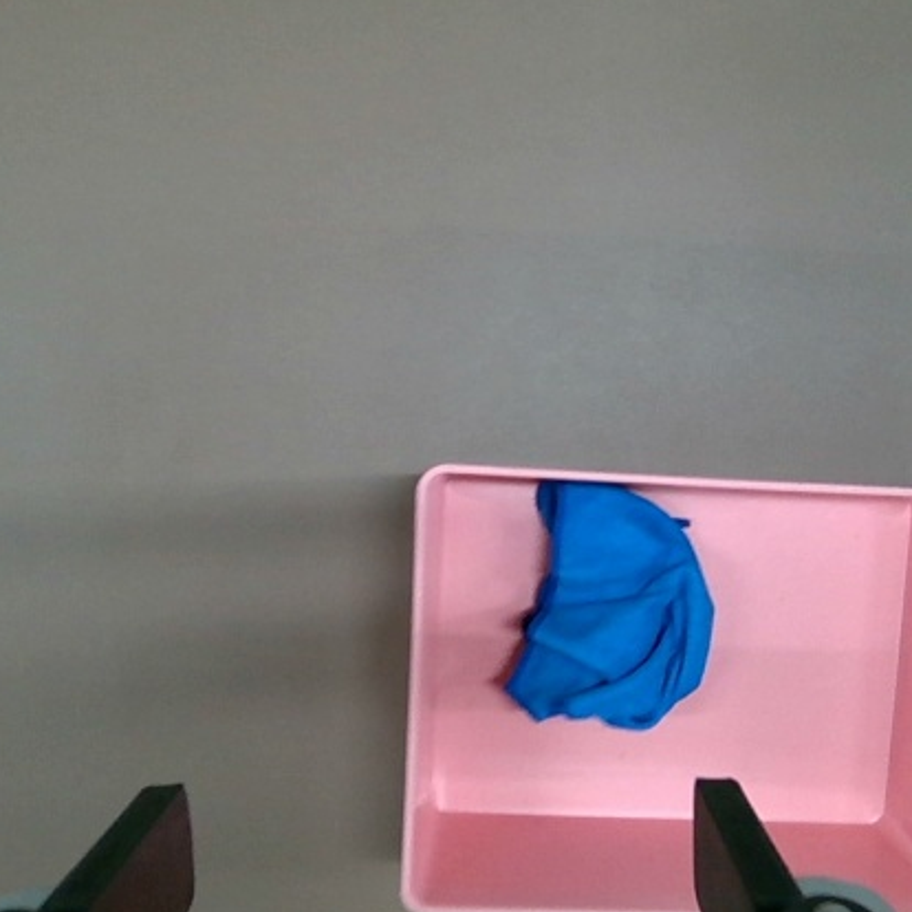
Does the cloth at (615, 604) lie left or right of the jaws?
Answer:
Right
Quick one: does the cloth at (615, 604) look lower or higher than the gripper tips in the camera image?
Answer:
Higher
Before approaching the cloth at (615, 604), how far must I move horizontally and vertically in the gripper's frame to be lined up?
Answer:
Right: 8.4 centimetres / down: 5.1 centimetres
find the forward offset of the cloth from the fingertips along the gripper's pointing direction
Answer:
34.1 centimetres
